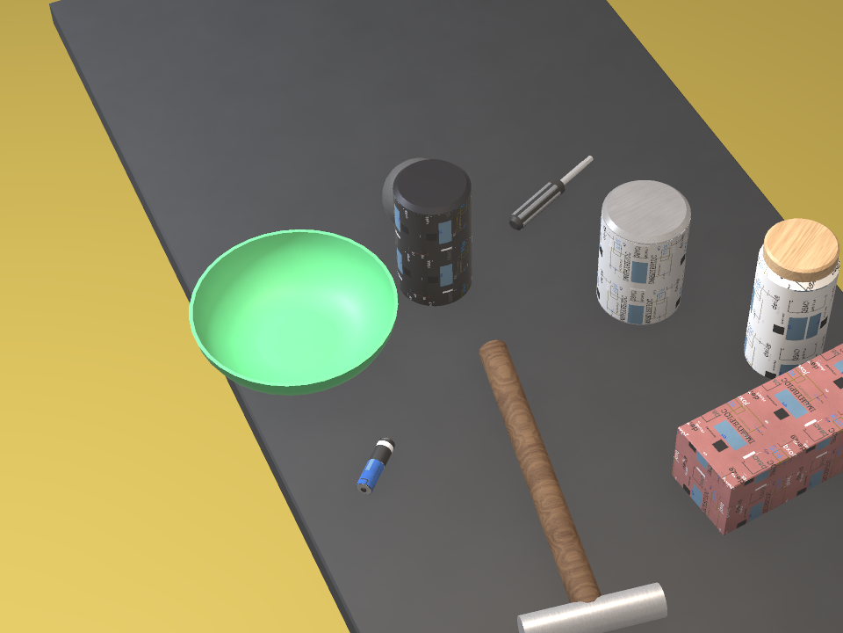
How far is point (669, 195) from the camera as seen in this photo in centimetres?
155.0

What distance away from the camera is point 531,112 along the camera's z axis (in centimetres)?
178.4

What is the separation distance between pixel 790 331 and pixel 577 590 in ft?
0.936

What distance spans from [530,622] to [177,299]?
4.693ft

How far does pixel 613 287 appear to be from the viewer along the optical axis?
5.172 feet

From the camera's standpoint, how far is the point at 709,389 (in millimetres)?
1554

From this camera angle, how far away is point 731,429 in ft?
4.742

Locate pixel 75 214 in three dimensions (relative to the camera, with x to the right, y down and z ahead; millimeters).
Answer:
(-531, -157, 2838)

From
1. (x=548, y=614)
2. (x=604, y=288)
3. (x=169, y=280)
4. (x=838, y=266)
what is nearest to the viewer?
(x=548, y=614)

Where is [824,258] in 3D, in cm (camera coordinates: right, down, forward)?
(31.7, -4.6, 146.0)

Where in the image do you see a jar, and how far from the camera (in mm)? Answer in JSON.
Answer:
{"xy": [791, 296], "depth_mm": 1471}

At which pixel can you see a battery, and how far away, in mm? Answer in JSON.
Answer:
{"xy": [375, 465], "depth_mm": 1494}

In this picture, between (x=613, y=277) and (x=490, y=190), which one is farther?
(x=490, y=190)

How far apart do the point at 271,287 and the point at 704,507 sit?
42.9cm

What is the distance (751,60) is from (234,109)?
1.441 metres

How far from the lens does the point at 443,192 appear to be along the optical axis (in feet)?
5.063

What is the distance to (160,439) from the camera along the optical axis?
2547mm

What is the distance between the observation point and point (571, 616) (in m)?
1.381

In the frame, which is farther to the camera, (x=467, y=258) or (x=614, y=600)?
(x=467, y=258)
